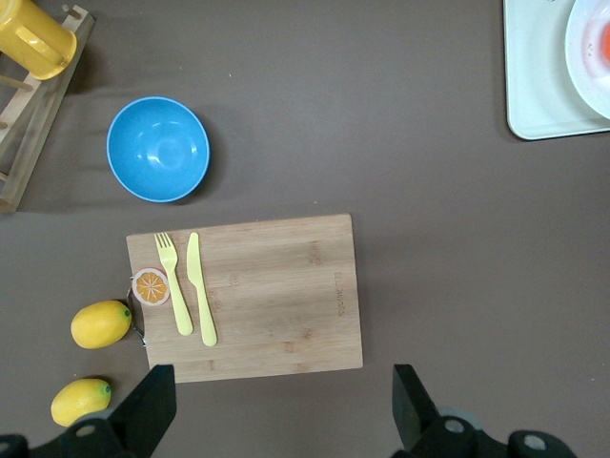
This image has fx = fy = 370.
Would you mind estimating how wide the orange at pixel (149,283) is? approximately 0.055 m
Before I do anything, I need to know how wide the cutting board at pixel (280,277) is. approximately 0.323 m
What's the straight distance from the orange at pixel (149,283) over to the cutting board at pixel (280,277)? approximately 0.195 m
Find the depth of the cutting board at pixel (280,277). approximately 0.544 m
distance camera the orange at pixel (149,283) approximately 0.544 m
